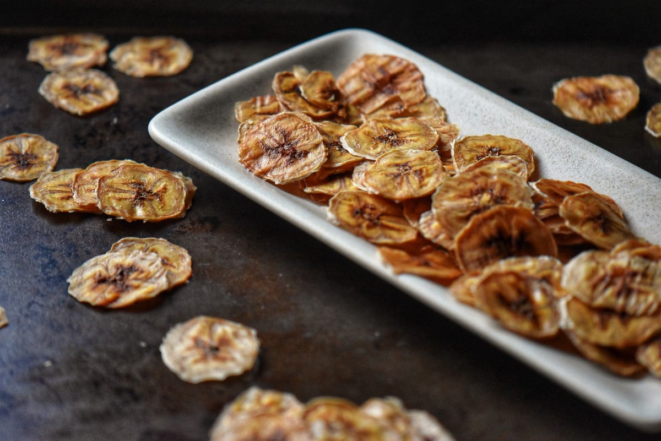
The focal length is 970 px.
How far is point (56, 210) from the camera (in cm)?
29.1
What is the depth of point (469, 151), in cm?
28.3
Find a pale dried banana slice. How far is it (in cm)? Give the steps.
Location: (118, 279)
Opposite edges: (69, 286), (166, 272)
Apparent size = sqrt((166 - 69)^2 + (286 - 272)^2) = 98 px
True size: about 2.7 cm
Distance = focal length * true size / apparent size = 970 * 2.7 / 98 = 26.7 cm
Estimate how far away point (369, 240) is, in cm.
25.8
